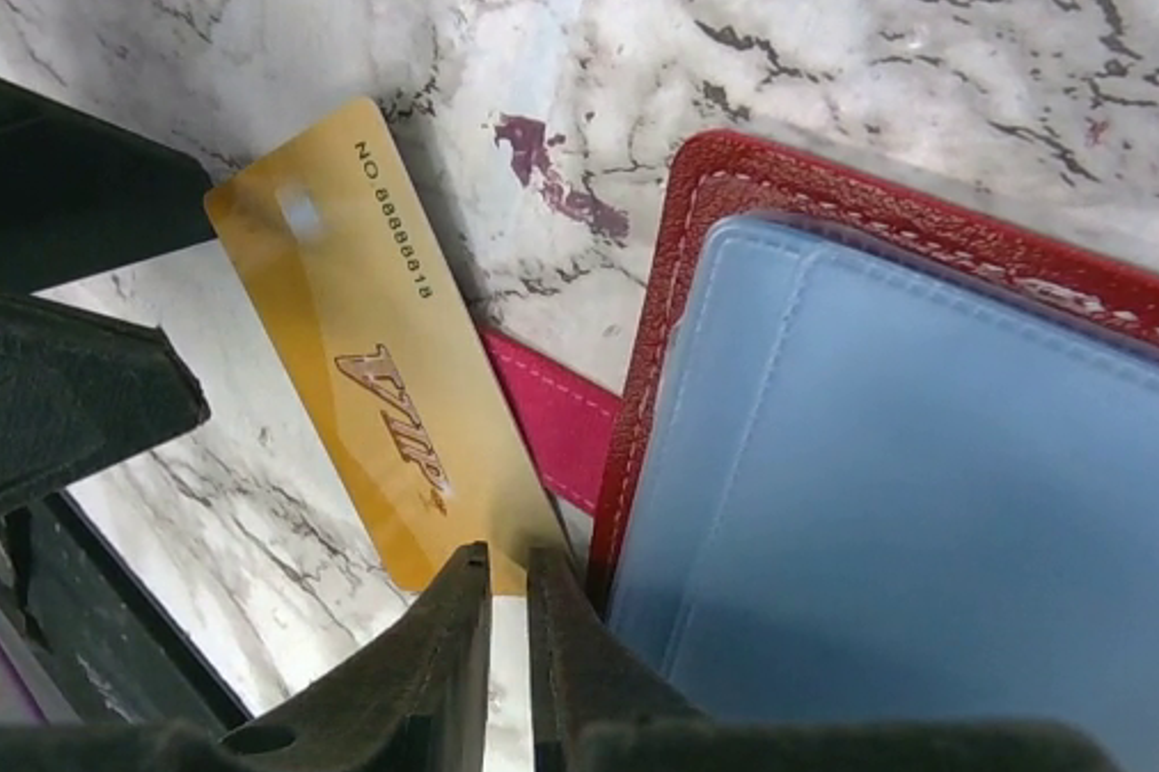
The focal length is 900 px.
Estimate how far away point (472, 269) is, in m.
0.140
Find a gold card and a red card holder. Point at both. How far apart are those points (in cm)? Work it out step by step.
Gold card: at (321, 225), depth: about 14.7 cm
Red card holder: at (724, 170), depth: about 10.0 cm
Difference in the image plane: about 5.7 cm
Depth difference = 14.7 - 10.0 = 4.7 cm
Straight-line distance = sqrt(difference in the image plane^2 + depth difference^2) = sqrt(5.7^2 + 4.7^2) = 7.4 cm
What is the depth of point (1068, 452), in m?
0.081
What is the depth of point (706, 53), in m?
0.102
